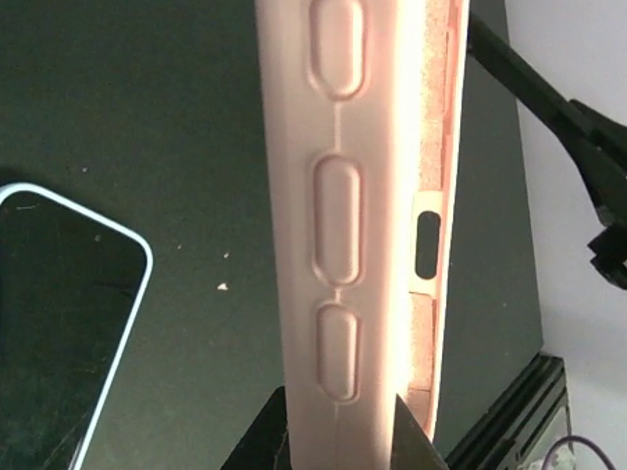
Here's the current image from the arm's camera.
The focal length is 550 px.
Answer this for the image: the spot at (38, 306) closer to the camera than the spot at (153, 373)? Yes
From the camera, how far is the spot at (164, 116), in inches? 11.1
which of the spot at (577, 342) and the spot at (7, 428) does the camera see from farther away spot at (577, 342)
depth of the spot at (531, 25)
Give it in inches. 26.2
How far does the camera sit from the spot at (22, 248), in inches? 8.7
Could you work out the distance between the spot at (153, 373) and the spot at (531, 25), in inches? 24.5
